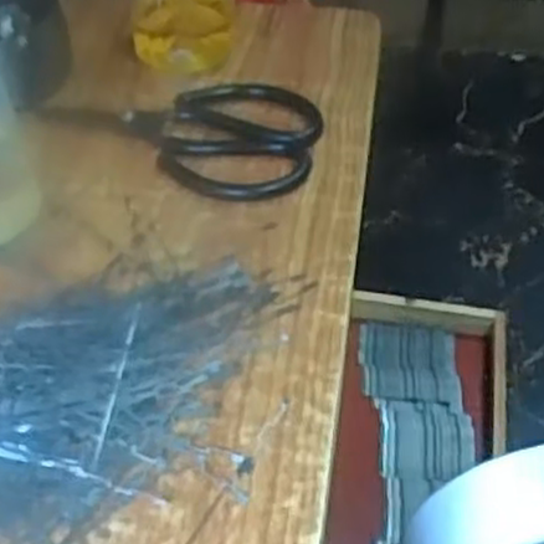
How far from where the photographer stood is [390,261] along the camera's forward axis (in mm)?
1542

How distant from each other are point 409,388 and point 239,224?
66.6cm

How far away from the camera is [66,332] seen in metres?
0.451

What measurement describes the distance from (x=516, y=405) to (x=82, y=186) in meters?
0.930

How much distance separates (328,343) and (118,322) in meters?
0.104

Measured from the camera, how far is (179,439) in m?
0.413

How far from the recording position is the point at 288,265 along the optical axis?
1.597 feet

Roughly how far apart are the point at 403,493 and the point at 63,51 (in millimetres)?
640

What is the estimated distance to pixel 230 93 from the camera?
0.583 m

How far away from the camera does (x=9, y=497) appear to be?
0.388m

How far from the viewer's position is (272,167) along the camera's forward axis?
0.543 meters

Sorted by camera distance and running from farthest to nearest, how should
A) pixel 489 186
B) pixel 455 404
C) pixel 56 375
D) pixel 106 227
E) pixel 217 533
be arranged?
pixel 489 186 > pixel 455 404 > pixel 106 227 > pixel 56 375 > pixel 217 533

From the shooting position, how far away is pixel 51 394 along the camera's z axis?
42.2cm

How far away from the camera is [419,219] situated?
5.277 ft

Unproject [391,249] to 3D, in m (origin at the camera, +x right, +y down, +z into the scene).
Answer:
(0.203, -0.040, 1.566)

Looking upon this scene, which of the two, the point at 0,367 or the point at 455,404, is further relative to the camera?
the point at 455,404

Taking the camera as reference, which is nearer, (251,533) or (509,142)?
(251,533)

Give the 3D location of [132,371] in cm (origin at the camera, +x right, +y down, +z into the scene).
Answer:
(-6.6, 4.7, 43.4)

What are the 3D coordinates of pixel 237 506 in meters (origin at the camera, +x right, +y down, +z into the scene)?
(-0.014, 0.098, 0.391)

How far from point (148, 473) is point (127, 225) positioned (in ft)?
0.520

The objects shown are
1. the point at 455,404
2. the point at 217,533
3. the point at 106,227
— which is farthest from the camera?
the point at 455,404

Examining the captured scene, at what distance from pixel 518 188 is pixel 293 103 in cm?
116.1

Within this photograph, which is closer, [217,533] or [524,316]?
[217,533]
